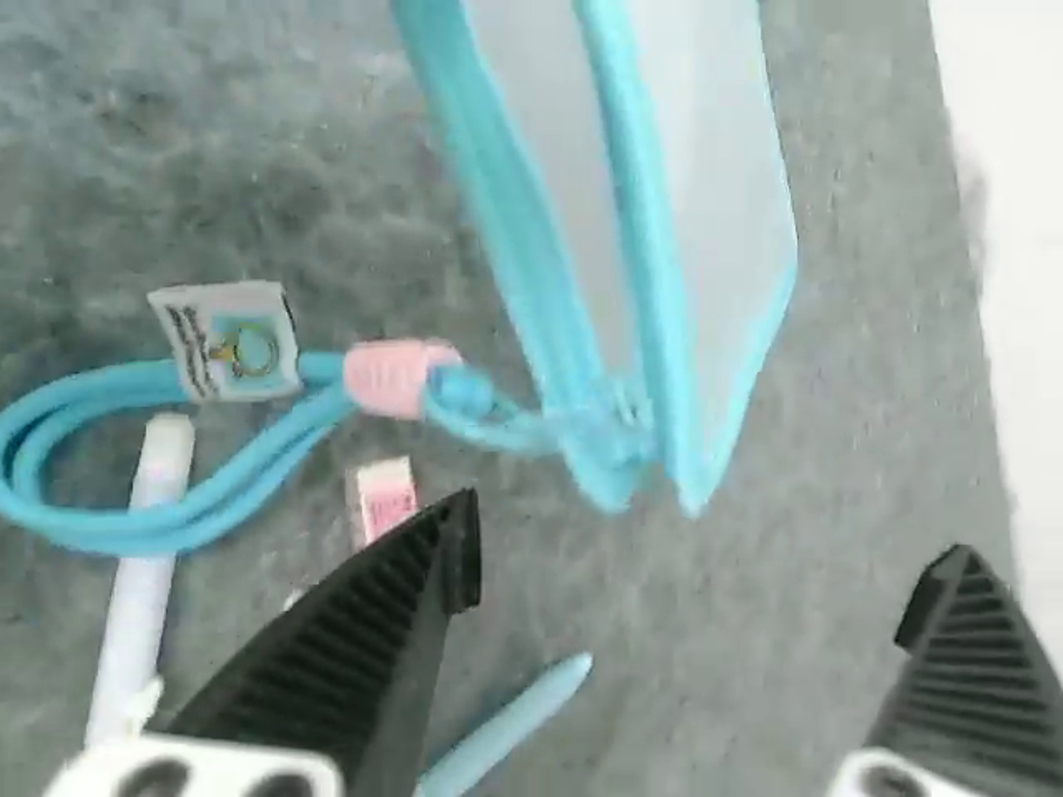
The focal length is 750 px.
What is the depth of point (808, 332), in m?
0.318
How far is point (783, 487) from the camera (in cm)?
30.4
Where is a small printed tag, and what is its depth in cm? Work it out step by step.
Pixel: (230, 331)
Edges: (216, 284), (235, 401)
Size in pixels = √((235 - 216)² + (401 - 284)²) = 119 px
Actual size ≈ 3.1 cm
Depth = focal length × actual size / size in pixels = 750 × 3.1 / 119 = 19.5 cm
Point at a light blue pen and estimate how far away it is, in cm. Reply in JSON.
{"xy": [482, 751], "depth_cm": 22.7}
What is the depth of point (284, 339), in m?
0.203
